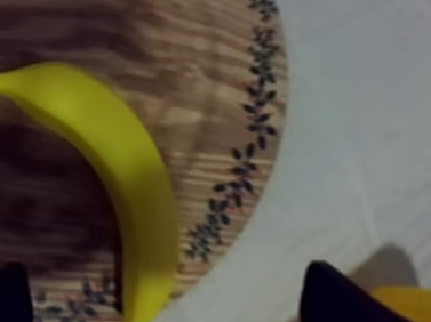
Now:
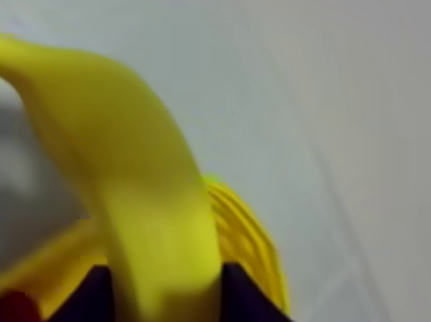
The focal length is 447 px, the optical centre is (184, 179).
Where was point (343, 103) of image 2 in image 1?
out of view
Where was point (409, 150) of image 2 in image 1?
out of view
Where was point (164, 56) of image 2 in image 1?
[418, 140]
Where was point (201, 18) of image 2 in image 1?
out of view
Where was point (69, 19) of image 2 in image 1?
[360, 95]
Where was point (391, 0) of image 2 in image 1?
out of view
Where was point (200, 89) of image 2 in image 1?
out of view
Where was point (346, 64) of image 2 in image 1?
out of view
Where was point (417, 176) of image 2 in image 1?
out of view
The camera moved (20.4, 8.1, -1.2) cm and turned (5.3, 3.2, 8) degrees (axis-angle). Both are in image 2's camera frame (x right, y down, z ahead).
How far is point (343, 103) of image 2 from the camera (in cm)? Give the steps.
In image 1: out of view, so can't triangulate
Depth by eye ≈ 42.3 cm
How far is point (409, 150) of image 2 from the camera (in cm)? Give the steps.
In image 1: out of view, so can't triangulate
Depth by eye ≈ 39.7 cm
